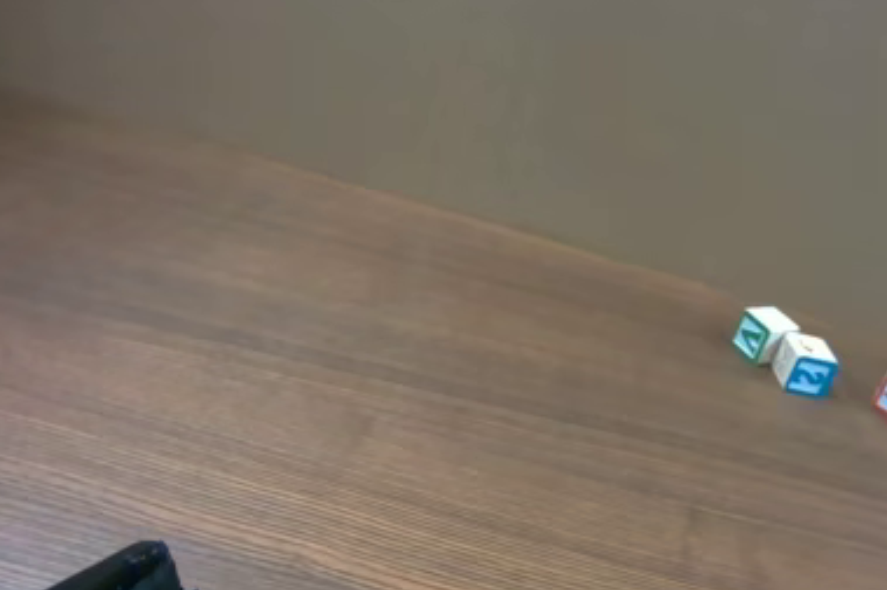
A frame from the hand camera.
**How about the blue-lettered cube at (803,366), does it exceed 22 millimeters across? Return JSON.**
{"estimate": true}

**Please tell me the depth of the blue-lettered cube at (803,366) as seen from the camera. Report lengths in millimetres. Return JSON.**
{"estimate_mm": 509}

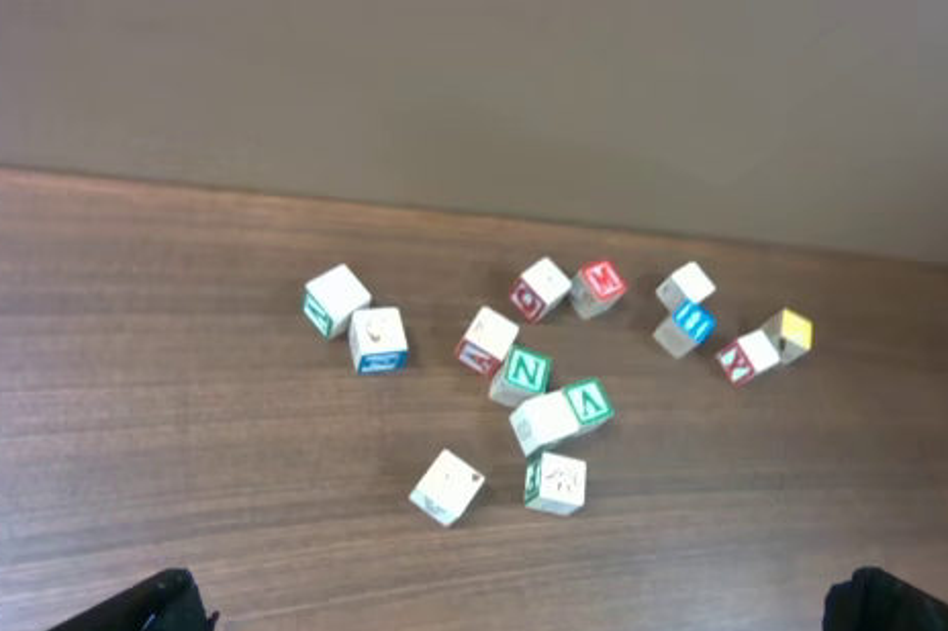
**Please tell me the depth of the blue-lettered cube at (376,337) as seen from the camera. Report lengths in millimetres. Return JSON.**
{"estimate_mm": 414}

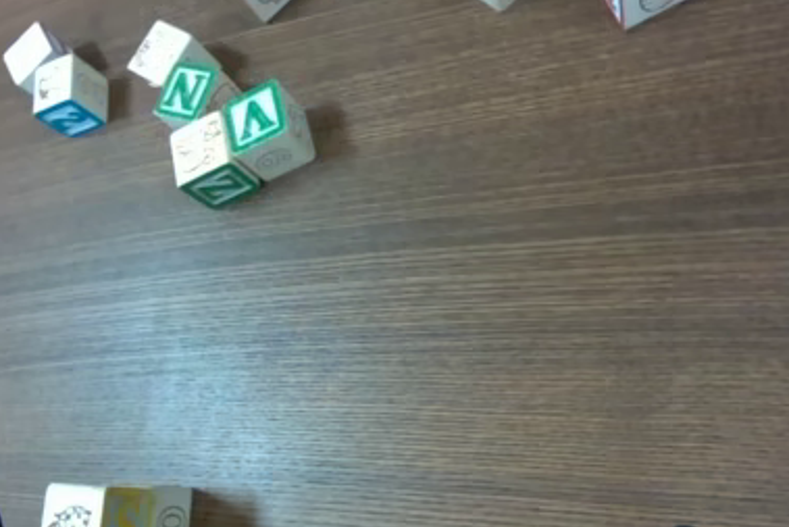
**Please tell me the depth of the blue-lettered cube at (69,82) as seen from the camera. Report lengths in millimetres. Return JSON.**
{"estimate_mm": 374}

